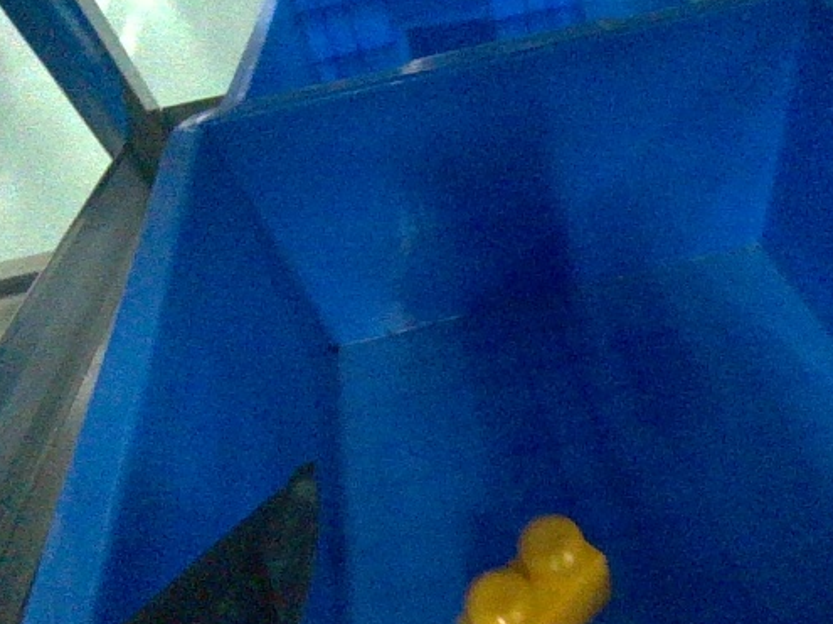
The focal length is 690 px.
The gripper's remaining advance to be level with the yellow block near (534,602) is 0.112 m.
